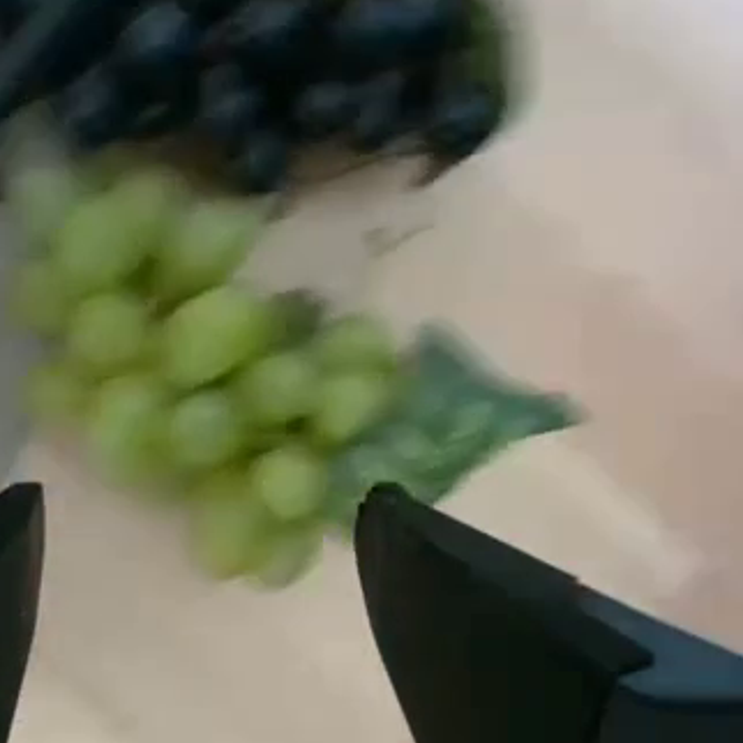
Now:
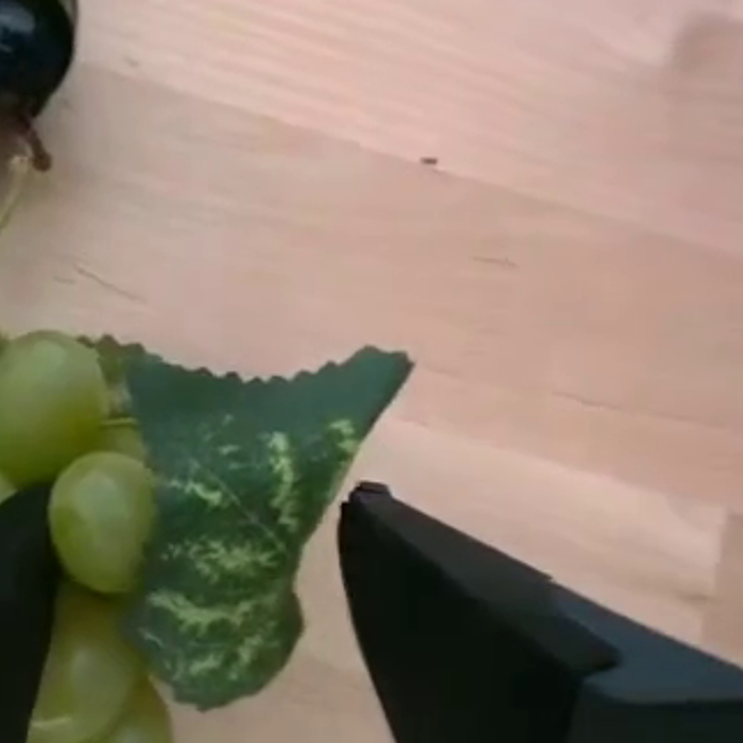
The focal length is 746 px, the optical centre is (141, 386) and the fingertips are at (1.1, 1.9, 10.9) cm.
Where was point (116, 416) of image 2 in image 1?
[393, 368]
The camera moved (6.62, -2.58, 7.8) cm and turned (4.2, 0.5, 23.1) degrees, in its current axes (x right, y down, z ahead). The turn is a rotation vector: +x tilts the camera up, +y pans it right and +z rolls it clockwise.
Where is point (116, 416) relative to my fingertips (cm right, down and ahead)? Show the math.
In image 1: (393, 368)
Lens distortion: small
With the camera's turn undone = (393, 368) rotated by (-4.2, -0.5, -23.1) degrees = (369, 326)
Disparity in x = 369 − 116 = 253 px
Pixels from centre = 369 − 141 = 228 px
Depth = (focal length × move right − pixels from centre × move ahead) / disparity = (746 × 6.62 − 228 × 7.8) / 253 = (4938.52 − 1778.4) / 253 = 3160.12 / 253 = 12.5 cm
Right of the camera = (x − centre x) × depth / focal length = (116 − 141) × 12.5 / 746 = -0.4 cm
Down from the camera = (y − centre y) × depth / focal length = (416 − 386) × 12.5 / 746 = 0.5 cm
From the fingertips = (right, down, depth) − fingertips = (-0.4, 0.5, 12.5) − (1.1, 1.9, 10.9) = (-1.5, -1.4, 1.6) cm
Would closing now pinch that exact spot? no
